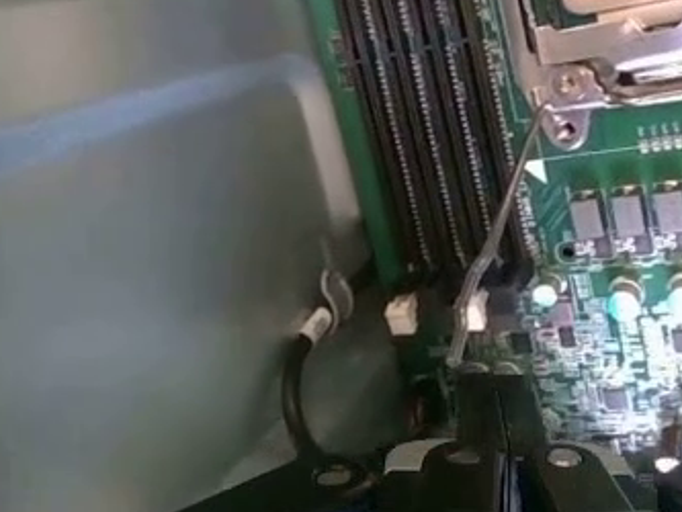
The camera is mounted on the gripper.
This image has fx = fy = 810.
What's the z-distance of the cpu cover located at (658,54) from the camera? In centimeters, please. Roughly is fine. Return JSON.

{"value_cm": 17}

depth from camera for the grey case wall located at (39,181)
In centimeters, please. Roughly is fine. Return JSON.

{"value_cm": 14}

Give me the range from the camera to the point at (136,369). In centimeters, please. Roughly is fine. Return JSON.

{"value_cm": 16}

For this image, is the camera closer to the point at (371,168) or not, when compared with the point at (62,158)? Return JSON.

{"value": false}

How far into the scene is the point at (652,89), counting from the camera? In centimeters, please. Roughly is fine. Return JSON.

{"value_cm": 18}

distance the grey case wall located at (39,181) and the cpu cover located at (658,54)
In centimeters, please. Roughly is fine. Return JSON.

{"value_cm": 13}

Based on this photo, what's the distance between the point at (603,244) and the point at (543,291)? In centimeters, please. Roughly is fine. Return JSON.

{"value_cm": 2}

